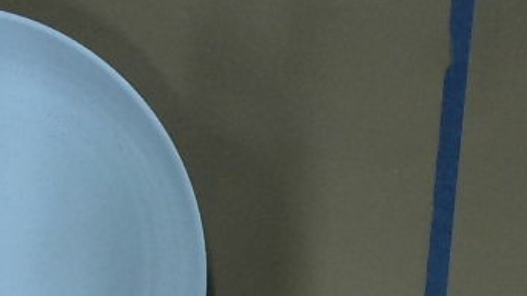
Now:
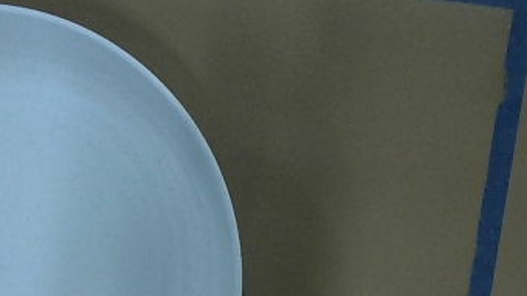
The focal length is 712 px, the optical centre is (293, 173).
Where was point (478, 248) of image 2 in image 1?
[435, 210]
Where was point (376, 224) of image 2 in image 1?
[336, 193]
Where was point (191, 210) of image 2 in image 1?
[155, 192]
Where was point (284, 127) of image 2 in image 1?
[240, 106]
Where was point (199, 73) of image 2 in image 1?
[154, 59]
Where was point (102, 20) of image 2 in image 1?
[56, 14]
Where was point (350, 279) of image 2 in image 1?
[314, 249]
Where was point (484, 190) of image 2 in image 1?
[437, 153]
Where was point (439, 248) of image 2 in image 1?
[398, 213]
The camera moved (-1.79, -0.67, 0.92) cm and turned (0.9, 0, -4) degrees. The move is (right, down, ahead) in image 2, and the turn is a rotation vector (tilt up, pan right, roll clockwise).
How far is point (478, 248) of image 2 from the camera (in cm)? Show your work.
Match in image 1: (435, 210)
Lens distortion: small
With the camera's turn undone = (435, 210) rotated by (-0.9, 0, 4) degrees = (432, 231)
Parallax in x = 432 - 478 = -46 px
Pixels from centre = 432 - 293 = 139 px
Depth = (focal length * move right - pixels from centre * move ahead) / parallax = (712 * (-1.79) - 139 * 0.92) / (-46) = (-1274.48 - 127.88) / (-46) = -1402.36 / (-46) = 30.5 cm
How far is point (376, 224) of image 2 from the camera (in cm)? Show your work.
Match in image 1: (336, 193)
Lens distortion: small
With the camera's turn undone = (336, 193) rotated by (-0.9, 0, 4) degrees = (334, 207)
Parallax in x = 334 - 376 = -42 px
Pixels from centre = 334 - 293 = 41 px
Depth = (focal length * move right - pixels from centre * move ahead) / parallax = (712 * (-1.79) - 41 * 0.92) / (-42) = (-1274.48 - 37.72) / (-42) = -1312.2 / (-42) = 31.2 cm
